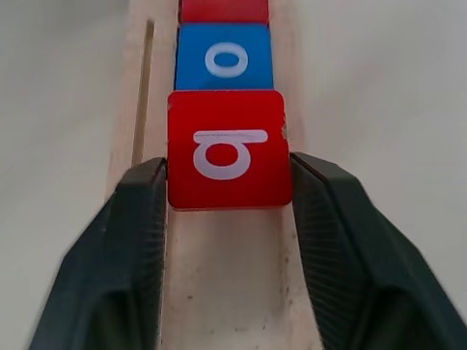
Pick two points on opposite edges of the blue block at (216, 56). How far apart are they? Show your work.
Physical size ~ 2.9 cm
Edges: (178, 56), (270, 56)
Apparent size = 270 - 178 = 92 px
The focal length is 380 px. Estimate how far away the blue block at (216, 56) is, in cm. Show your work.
Depth = focal length * physical size / apparent size = 380 * 2.9 / 92 = 12.0 cm
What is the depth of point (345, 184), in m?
0.074
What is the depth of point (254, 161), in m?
0.098
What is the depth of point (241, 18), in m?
0.127
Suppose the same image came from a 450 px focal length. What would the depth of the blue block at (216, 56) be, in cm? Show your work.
Depth = focal length * physical size / apparent size = 450 * 2.9 / 92 = 14.2 cm
